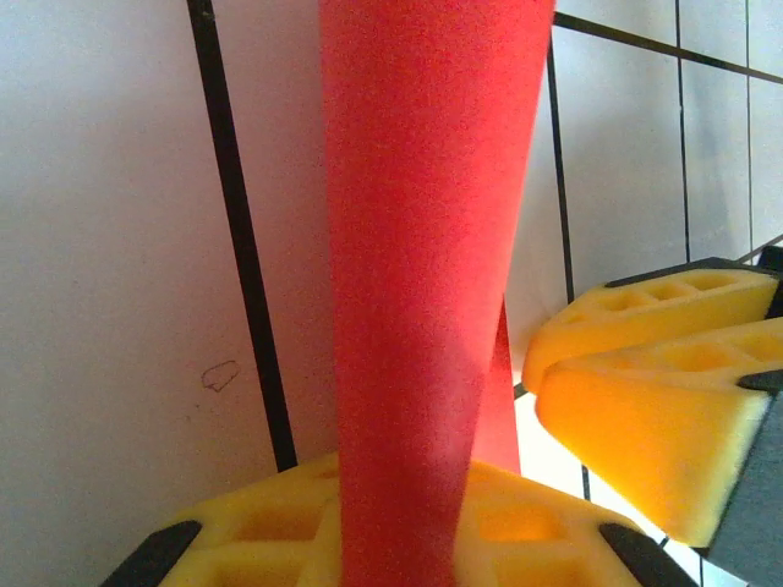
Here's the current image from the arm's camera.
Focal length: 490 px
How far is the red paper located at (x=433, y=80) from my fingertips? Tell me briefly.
The red paper located at (x=433, y=80) lies roughly 7.6 centimetres from the fingertips.
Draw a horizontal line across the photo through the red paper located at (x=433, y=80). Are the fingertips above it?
No.
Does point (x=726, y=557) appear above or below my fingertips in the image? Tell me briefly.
Point (x=726, y=557) appears below the fingertips in the image.
